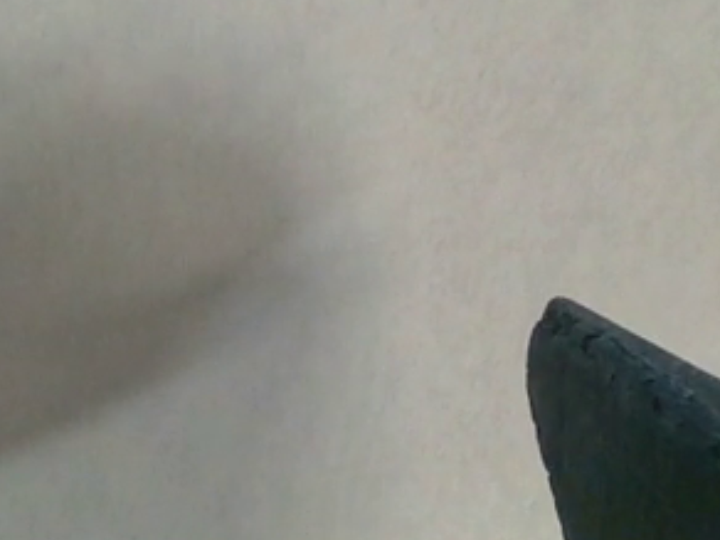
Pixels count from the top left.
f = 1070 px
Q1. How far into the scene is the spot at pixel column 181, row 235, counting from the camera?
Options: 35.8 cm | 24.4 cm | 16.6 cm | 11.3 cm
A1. 16.6 cm

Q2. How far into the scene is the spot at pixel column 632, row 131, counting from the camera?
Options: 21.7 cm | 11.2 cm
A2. 21.7 cm

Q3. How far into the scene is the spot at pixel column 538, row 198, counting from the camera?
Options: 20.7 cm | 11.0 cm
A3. 20.7 cm

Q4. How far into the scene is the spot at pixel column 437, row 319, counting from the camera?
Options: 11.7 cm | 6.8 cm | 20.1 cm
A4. 20.1 cm

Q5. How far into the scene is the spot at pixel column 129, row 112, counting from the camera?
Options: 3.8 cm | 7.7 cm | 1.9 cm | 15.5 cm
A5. 15.5 cm

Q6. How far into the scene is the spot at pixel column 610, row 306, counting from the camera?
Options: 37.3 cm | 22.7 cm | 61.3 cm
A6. 22.7 cm

